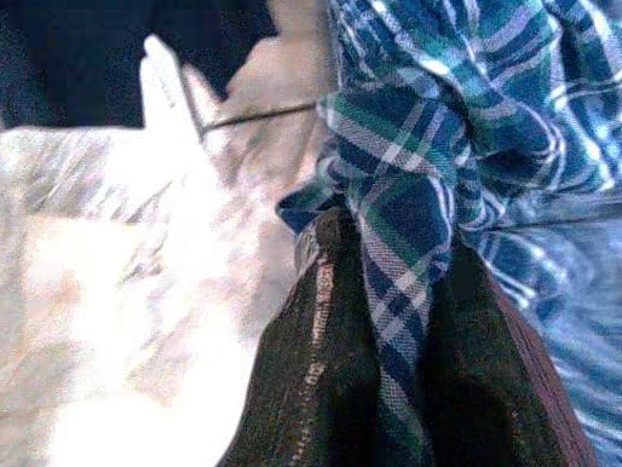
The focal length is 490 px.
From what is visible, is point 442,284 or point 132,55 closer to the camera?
point 442,284

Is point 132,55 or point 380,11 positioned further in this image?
point 132,55

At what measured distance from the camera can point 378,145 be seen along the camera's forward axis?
0.073 metres

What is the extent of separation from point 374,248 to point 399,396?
19mm

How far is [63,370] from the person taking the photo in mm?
919

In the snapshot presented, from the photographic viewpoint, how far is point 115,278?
1024 mm

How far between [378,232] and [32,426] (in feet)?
3.268

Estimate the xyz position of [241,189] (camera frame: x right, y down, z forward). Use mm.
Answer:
(-157, -100, 1122)

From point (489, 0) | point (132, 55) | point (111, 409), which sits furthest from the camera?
point (111, 409)

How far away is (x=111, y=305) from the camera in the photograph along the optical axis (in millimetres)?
984

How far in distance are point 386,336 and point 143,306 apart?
97.7 cm

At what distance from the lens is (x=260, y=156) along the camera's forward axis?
3.877 ft

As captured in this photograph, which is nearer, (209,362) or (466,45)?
(466,45)

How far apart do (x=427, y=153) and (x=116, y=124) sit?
668mm

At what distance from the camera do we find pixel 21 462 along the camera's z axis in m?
0.845

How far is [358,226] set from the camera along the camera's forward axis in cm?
7.2

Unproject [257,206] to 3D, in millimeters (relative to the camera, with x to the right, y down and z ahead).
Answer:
(-117, -60, 1082)

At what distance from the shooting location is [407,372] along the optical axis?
2.42 inches

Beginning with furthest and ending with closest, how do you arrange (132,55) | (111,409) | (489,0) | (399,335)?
(111,409) → (132,55) → (489,0) → (399,335)

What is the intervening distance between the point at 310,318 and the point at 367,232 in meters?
0.015

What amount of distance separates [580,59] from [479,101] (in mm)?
32

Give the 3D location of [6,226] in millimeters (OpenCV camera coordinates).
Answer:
(-703, -16, 1172)

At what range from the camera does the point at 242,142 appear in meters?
1.224
